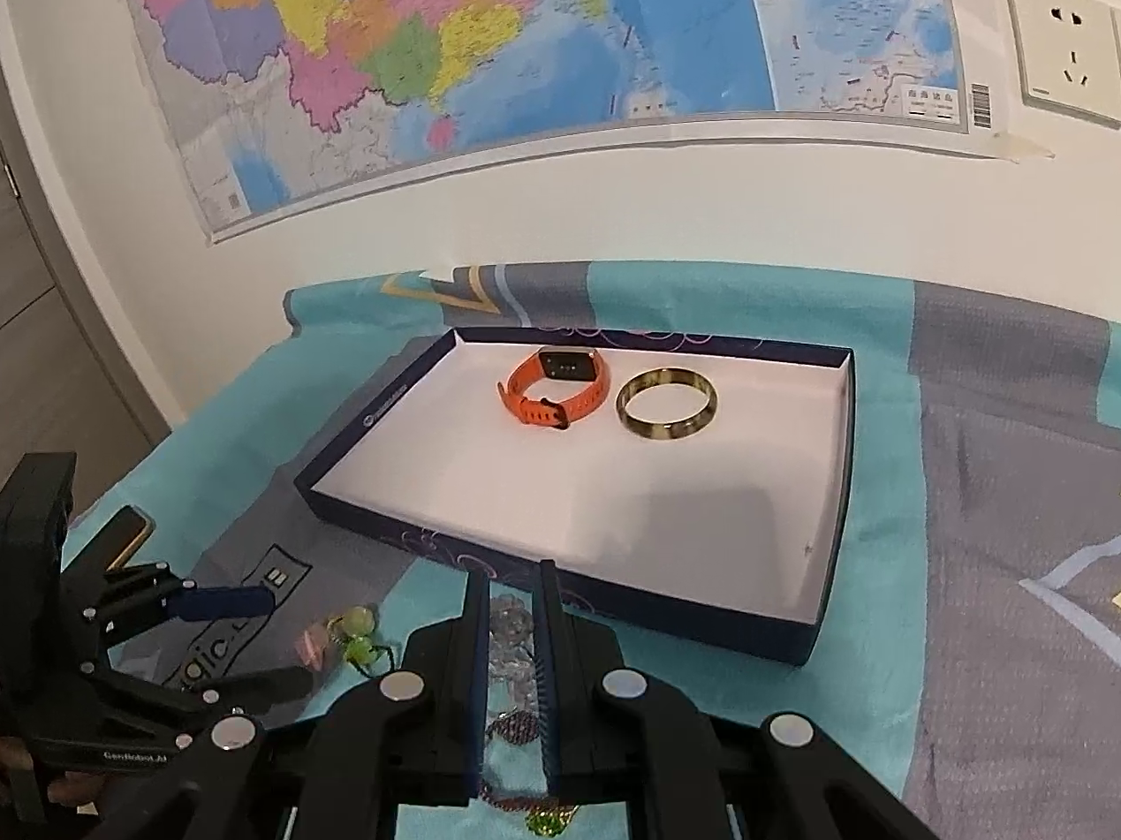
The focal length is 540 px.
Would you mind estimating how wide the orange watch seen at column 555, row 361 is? 2.7 inches
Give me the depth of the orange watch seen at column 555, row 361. 14.4 inches
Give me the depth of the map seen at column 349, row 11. 14.0 inches
